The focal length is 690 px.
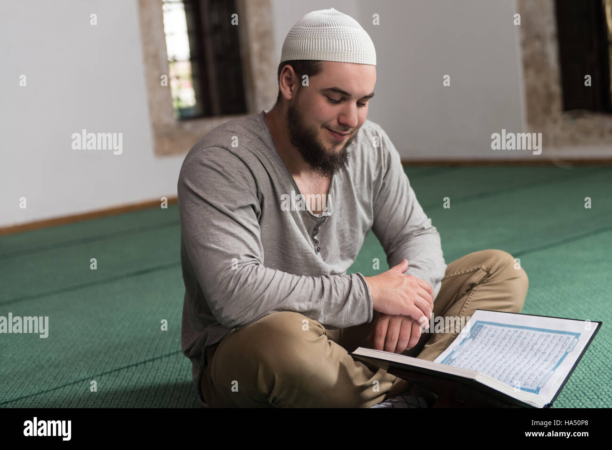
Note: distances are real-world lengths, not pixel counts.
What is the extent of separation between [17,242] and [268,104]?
9.49 ft

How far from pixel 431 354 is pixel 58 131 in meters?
4.78

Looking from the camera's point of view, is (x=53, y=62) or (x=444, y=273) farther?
(x=53, y=62)

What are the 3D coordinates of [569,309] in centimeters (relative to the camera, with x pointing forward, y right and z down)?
(249, 95, 30)

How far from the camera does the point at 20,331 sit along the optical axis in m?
2.83

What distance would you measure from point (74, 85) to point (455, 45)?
147 inches

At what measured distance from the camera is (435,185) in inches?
239

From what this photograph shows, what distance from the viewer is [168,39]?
21.6 feet

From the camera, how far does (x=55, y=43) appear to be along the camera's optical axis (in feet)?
18.5

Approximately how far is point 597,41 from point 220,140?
526cm

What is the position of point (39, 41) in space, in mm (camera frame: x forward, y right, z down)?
(5562, -2145, -1481)

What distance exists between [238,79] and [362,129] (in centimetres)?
527

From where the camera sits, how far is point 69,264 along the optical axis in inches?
164

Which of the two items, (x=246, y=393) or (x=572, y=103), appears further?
(x=572, y=103)

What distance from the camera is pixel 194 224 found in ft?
5.22

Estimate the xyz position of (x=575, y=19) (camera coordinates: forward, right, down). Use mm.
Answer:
(6039, 2358, -1797)

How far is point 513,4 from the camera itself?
21.0 feet

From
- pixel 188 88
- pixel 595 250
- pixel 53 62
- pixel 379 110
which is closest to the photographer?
pixel 595 250

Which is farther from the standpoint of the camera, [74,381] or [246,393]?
[74,381]

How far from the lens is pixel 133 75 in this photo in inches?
241

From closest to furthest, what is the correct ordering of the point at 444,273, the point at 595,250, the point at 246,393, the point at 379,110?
the point at 246,393
the point at 444,273
the point at 595,250
the point at 379,110

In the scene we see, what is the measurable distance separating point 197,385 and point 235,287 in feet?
1.29

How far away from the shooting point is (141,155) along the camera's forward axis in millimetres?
6207
